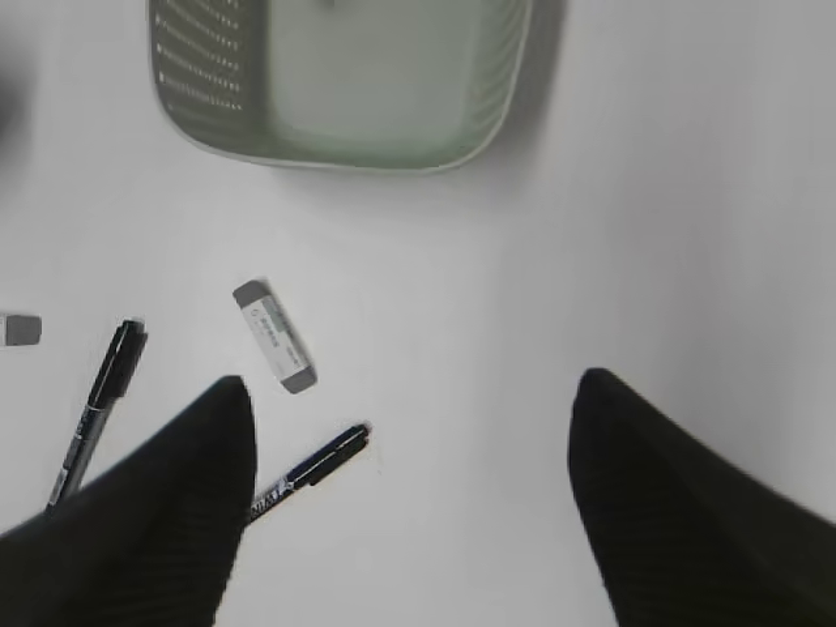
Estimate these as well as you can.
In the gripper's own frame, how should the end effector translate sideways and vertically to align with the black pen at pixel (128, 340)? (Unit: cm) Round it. left by 15 centimeters / down by 9 centimeters
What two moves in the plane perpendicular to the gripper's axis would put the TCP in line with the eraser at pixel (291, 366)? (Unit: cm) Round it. left by 6 centimeters / down by 10 centimeters
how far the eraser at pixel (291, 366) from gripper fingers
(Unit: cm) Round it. 23 centimeters
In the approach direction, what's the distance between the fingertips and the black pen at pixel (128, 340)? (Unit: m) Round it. 0.20 meters
